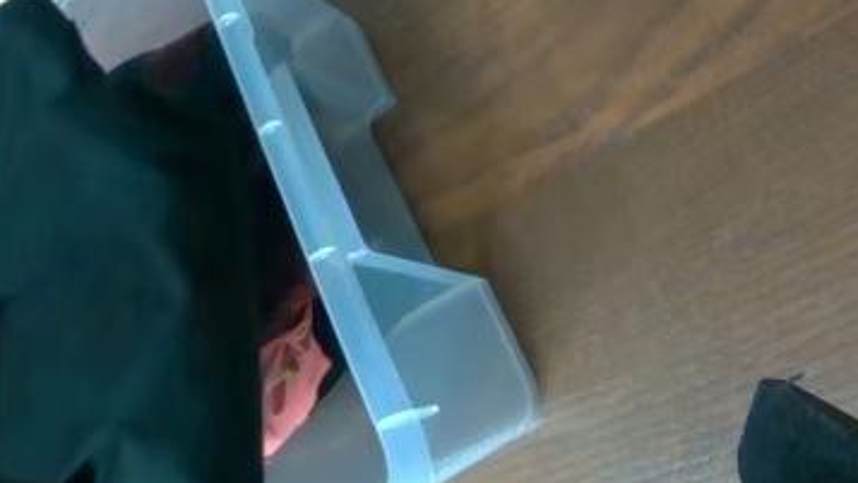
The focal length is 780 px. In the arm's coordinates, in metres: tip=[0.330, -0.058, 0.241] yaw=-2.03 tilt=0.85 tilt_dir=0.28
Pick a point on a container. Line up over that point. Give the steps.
Container: pixel (429, 404)
Where the gripper would land: (762, 334)
Offset right in the picture ≈ -0.079 m
Offset up in the picture ≈ -0.020 m
Picture right, in the arm's axes = (cos(yaw), sin(yaw)) = (cos(-2.03), sin(-2.03)) = (-0.443, -0.896)
Picture up, in the arm's axes = (-sin(yaw), cos(yaw)) = (0.896, -0.443)
Move = offset right · picture right + offset up · picture up = -0.079 · (-0.443, -0.896) + (-0.020) · (0.896, -0.443) = (0.017, 0.080) m
Goal = tip + move = (0.330, -0.058) + (0.017, 0.080) = (0.347, 0.022) m
Length of the move = √(0.017² + 0.080²) = 0.082 m
Lined up already (within 0.02 m)? 0.082 ≥ 0.02, so no
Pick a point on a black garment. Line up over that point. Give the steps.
Black garment: pixel (70, 291)
Where the gripper would land: (762, 334)
Offset right in the picture ≈ -0.207 m
Offset up in the picture ≈ 0.013 m
Picture right, in the arm's axes = (cos(yaw), sin(yaw)) = (cos(-2.03), sin(-2.03)) = (-0.443, -0.896)
Picture up, in the arm's axes = (-sin(yaw), cos(yaw)) = (0.896, -0.443)
Move = offset right · picture right + offset up · picture up = -0.207 · (-0.443, -0.896) + 0.013 · (0.896, -0.443) = (0.103, 0.180) m
Goal = tip + move = (0.330, -0.058) + (0.103, 0.180) = (0.433, 0.122) m
Length of the move = √(0.103² + 0.180²) = 0.207 m
Lined up already (within 0.02 m)? 0.207 ≥ 0.02, so no
